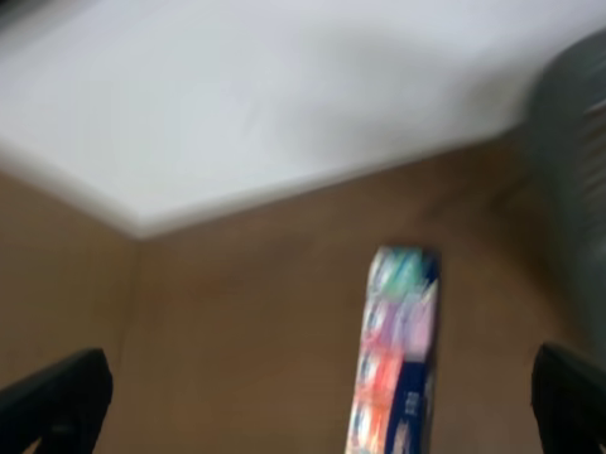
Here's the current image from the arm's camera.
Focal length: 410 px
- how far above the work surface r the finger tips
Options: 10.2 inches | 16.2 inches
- 16.2 inches
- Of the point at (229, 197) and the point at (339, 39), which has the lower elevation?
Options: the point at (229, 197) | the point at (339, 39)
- the point at (229, 197)
